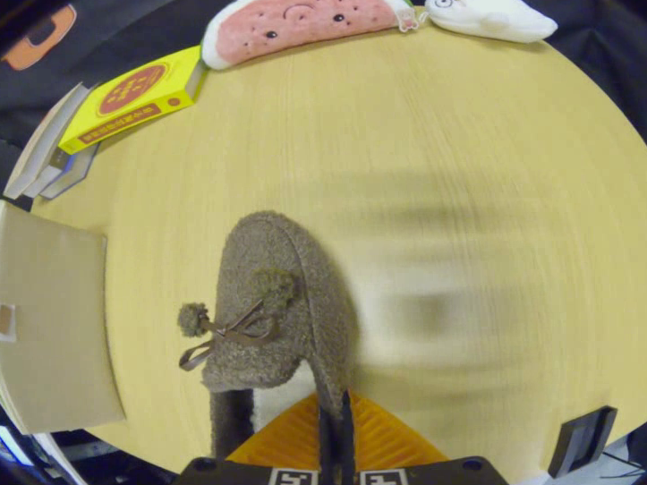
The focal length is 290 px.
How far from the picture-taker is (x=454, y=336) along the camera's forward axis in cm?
18.1

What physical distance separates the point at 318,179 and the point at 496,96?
233 mm

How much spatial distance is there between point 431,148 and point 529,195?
0.099 metres

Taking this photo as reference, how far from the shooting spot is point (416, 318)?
192 millimetres

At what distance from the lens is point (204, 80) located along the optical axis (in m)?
0.354

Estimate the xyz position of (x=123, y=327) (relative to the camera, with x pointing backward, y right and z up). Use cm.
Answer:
(-24.9, -22.5, -9.9)

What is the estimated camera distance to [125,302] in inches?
10.12

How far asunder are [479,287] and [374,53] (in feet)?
1.142

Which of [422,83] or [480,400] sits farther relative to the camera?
[422,83]

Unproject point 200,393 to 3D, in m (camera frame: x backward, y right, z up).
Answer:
(-0.209, -0.115, -0.152)

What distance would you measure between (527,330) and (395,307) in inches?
4.25

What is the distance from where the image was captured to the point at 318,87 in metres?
0.289

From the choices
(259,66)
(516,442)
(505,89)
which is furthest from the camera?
(259,66)

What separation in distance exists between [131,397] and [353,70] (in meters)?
0.509

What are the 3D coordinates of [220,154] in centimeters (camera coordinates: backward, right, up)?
(-28.6, -11.2, 11.1)

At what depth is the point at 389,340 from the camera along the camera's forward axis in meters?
0.191

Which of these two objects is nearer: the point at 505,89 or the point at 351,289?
the point at 351,289

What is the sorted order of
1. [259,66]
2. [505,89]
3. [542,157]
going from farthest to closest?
[259,66] → [505,89] → [542,157]

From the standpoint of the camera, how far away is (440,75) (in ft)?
0.859

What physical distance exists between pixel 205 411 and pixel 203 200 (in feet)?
0.757

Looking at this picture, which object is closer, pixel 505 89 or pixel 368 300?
pixel 368 300

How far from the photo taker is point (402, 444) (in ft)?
0.262

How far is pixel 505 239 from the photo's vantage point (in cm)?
19.5
